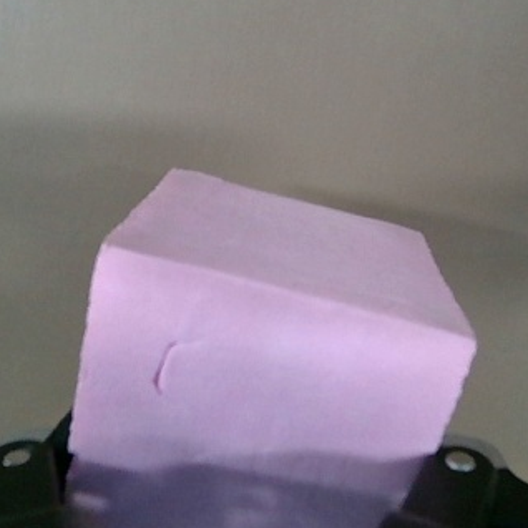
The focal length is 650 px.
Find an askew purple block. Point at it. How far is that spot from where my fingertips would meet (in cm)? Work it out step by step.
Where the fingertips would meet: pixel (255, 414), depth ≈ 16.4 cm
Askew purple block: pixel (278, 354), depth ≈ 10.7 cm
Ahead = object depth - fingertip depth = 10.7 - 16.4 = -5.7 cm
Right of the fingertips ≈ 0.7 cm
Down from the fingertips ≈ -3.2 cm
Total distance = √(ahead² + right² + down²) = √((-5.7)² + 0.7² + (-3.2)²) = 6.6 cm
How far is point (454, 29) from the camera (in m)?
0.205
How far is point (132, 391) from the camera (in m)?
0.108
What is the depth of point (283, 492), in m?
0.112
